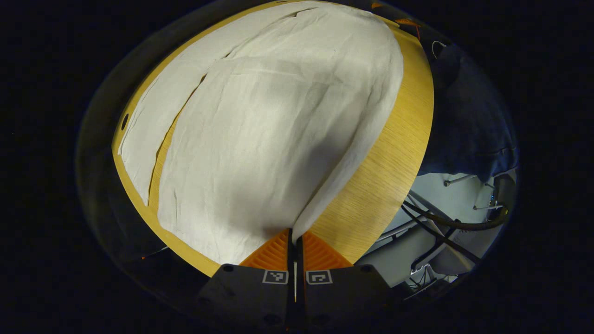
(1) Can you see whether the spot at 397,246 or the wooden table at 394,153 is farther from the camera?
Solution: The spot at 397,246 is farther.
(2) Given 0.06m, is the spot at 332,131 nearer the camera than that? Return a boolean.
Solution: False
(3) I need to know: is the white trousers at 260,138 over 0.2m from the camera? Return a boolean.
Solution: False
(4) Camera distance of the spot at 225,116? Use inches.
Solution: Maybe 5.0in.
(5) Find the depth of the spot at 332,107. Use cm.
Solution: 12.0cm from the camera.
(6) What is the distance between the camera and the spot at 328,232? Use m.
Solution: It's roughly 0.128m from the lens.
